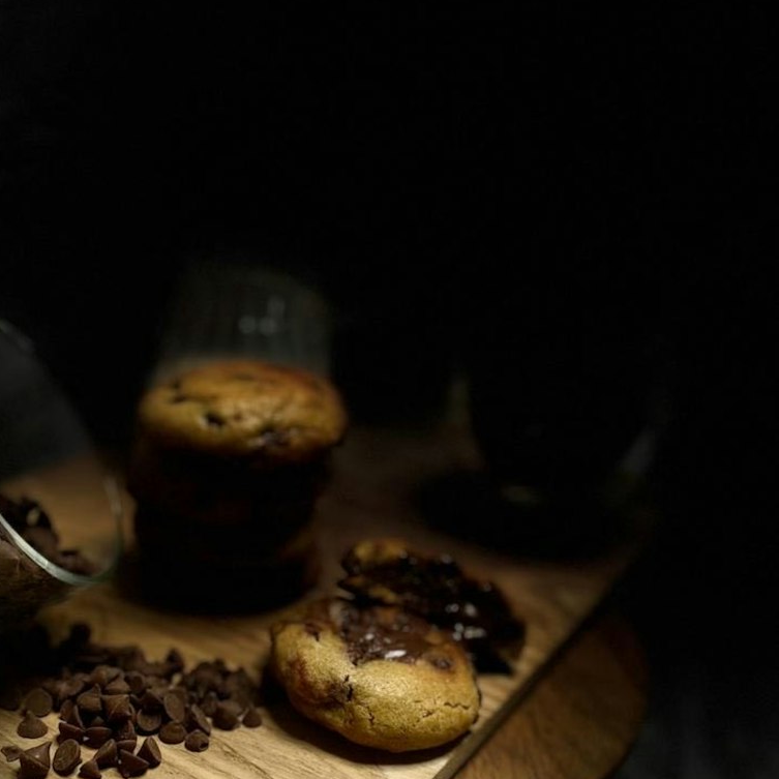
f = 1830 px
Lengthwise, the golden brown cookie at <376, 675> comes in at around 66 millimeters.
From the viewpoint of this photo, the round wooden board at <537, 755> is 586 millimeters away.
